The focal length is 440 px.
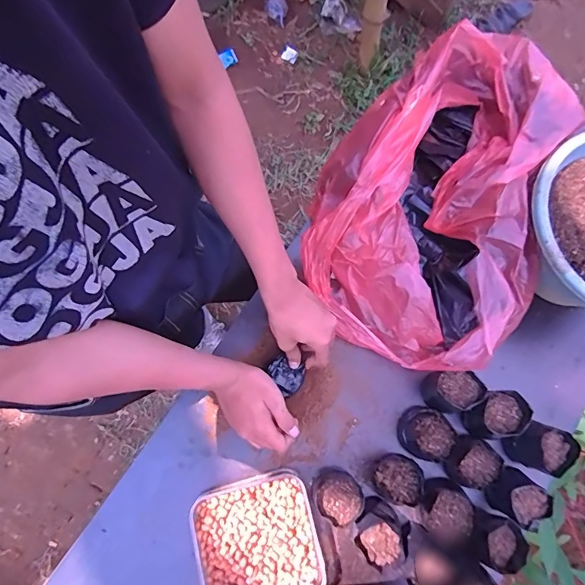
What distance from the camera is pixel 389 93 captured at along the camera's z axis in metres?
0.641

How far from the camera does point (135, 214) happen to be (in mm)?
347

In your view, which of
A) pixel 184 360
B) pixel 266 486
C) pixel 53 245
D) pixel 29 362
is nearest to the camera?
pixel 53 245

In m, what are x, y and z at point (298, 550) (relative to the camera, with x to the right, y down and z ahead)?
(0.007, 0.333, 0.565)

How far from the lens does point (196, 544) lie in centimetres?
55.6

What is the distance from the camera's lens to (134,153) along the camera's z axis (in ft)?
0.979

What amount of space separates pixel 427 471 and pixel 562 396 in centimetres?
23.0

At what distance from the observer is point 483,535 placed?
0.554 metres

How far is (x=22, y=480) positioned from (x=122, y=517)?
3.145 feet

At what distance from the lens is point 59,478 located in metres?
1.301

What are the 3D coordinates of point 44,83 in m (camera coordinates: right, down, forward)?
(-0.130, -0.110, 0.229)

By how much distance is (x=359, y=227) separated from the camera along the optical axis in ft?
1.969

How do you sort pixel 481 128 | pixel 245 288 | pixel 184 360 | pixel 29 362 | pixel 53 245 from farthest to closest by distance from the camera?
pixel 245 288 > pixel 481 128 > pixel 184 360 > pixel 29 362 > pixel 53 245

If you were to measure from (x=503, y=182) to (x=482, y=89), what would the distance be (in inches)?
6.22

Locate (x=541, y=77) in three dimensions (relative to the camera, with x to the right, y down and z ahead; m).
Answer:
(0.324, -0.280, 0.568)

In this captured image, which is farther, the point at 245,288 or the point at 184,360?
the point at 245,288

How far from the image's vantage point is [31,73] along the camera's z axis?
0.727 feet

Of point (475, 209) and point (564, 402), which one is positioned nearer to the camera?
point (475, 209)

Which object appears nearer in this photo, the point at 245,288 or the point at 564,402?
the point at 564,402

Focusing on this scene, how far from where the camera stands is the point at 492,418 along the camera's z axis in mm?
591

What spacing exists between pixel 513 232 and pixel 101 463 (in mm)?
1275

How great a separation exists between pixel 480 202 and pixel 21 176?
20.37 inches

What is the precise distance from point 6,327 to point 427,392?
0.537 m
